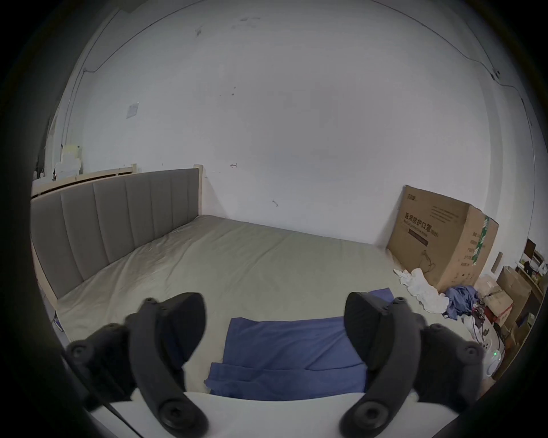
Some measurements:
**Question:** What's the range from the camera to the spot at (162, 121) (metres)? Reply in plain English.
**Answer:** Relative to the camera, the spot at (162, 121) sits at a depth of 1.044 metres.

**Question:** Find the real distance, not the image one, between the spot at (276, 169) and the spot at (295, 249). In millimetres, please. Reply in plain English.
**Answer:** The spot at (295, 249) lies at a distance from the spot at (276, 169) of about 540 millimetres.

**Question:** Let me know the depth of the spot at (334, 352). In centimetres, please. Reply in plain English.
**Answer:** The camera is separated from the spot at (334, 352) by 32.0 centimetres.

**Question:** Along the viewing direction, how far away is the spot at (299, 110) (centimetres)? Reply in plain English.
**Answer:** From the viewpoint of this photo, the spot at (299, 110) is 90.5 centimetres away.

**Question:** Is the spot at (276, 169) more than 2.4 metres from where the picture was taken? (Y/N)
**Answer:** N

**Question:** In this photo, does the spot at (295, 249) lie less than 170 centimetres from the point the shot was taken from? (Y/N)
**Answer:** Y

